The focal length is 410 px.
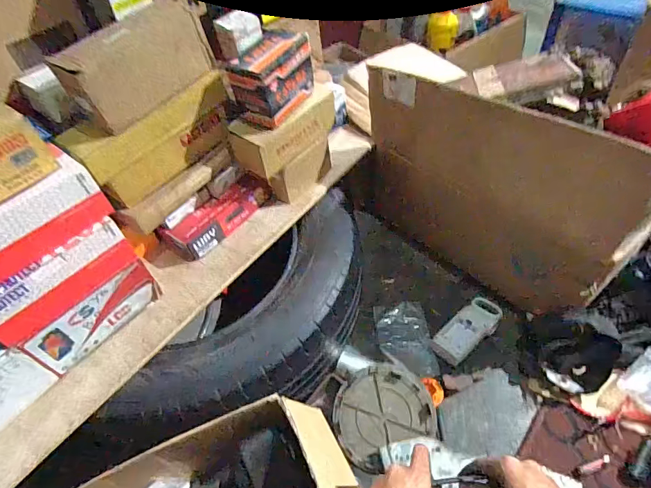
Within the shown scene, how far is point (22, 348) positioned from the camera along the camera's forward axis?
1.649 ft

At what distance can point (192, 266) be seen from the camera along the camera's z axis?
0.68 metres

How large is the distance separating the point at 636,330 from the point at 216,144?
0.77 m

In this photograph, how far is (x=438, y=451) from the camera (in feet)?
2.07

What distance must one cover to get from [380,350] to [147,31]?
63.8 centimetres

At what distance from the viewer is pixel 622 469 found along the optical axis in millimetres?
613

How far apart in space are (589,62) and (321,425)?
781 mm

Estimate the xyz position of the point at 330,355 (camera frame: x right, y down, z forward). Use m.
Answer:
(0.008, 0.189, 0.690)

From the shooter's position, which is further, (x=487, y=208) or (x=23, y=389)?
(x=487, y=208)

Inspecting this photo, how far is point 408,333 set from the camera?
79.4cm

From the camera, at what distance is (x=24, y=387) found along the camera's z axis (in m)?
0.53

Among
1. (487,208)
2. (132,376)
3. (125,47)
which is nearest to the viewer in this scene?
(125,47)

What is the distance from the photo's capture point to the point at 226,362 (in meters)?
0.59

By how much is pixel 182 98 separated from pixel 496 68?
637 millimetres

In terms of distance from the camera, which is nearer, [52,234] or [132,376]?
[52,234]

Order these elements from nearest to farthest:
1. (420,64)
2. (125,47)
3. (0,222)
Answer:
1. (0,222)
2. (125,47)
3. (420,64)

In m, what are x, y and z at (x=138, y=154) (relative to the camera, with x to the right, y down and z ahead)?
(-0.276, -0.132, 0.601)

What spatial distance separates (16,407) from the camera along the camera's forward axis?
0.53m

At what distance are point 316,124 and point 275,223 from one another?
0.625 ft

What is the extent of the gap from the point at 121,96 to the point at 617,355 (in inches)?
33.40

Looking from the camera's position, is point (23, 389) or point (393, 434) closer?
point (23, 389)

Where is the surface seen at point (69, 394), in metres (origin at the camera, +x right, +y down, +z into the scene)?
(-0.345, 0.203, 0.550)

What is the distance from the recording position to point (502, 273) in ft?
2.49
